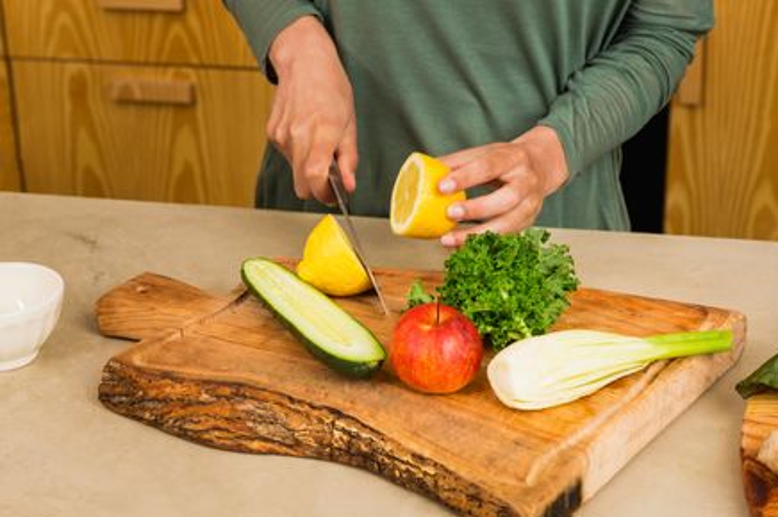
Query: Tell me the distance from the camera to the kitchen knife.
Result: About 1.70 metres from the camera.
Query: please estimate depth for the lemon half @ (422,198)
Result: Roughly 1.64 metres.
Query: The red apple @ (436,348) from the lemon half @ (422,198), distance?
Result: 0.23 metres or so.
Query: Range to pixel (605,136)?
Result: The camera is 1.86 metres from pixel (605,136).
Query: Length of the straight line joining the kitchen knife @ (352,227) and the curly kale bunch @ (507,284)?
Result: Roughly 0.21 metres.
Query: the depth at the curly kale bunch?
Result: Approximately 1.54 metres.
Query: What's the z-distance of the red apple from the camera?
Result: I'd say 1.46 metres.
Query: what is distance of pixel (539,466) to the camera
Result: Approximately 1.40 metres.
